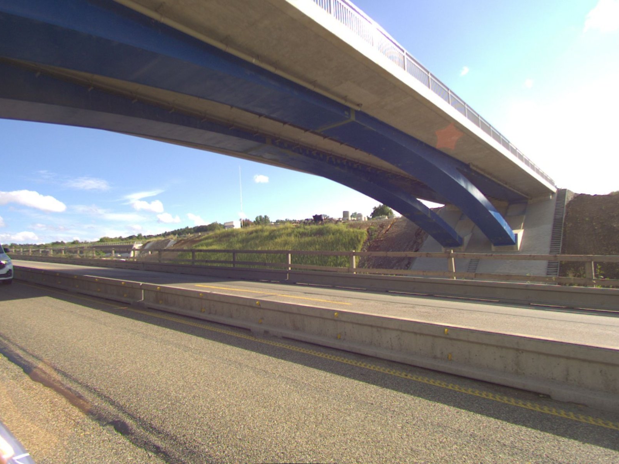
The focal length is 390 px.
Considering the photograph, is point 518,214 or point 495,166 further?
point 518,214

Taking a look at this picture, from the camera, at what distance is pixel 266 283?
15.2 metres

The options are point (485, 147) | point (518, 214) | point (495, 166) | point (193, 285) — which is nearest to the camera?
point (193, 285)

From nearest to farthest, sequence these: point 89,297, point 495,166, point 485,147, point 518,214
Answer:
point 89,297
point 485,147
point 495,166
point 518,214

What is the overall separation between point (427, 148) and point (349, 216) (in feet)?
145

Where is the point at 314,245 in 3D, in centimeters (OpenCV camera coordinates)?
(75, 189, 5642)

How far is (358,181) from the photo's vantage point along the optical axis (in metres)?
27.5

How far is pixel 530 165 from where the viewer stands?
35100 millimetres

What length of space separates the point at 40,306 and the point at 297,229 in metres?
56.8

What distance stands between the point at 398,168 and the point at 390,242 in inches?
888

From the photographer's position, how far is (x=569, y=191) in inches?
1742

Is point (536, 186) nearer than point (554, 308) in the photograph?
No

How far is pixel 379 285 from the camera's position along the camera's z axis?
12.6 m

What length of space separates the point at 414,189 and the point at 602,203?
21.4 meters

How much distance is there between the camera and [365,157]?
24.8 metres

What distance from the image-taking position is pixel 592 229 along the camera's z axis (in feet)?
122

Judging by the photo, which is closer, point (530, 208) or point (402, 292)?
point (402, 292)

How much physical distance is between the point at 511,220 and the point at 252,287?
38806 mm

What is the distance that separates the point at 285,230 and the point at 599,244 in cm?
4346

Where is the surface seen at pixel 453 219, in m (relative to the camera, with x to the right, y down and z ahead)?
(17.98, -1.46, 48.83)

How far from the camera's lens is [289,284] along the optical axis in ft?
49.2

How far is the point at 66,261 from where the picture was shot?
102 feet

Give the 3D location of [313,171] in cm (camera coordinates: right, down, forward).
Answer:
(28, -380, 2516)
